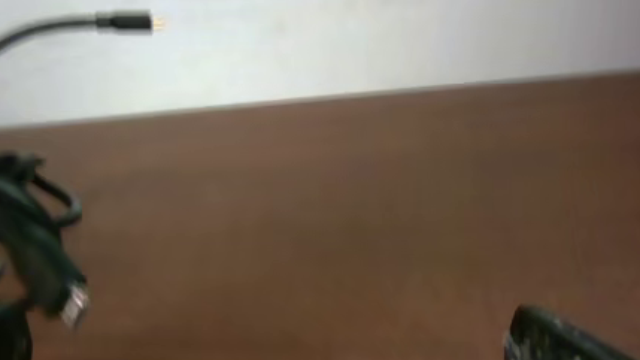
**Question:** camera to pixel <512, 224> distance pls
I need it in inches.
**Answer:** about 15.8in

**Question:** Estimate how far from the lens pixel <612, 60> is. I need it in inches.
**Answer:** about 23.6in

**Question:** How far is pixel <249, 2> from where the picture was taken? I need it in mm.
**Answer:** about 568mm

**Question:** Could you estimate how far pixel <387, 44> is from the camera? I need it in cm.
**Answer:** about 59.4cm

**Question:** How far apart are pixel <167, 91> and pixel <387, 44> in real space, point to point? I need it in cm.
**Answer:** about 29.4cm

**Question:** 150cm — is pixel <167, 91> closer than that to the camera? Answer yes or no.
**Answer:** yes

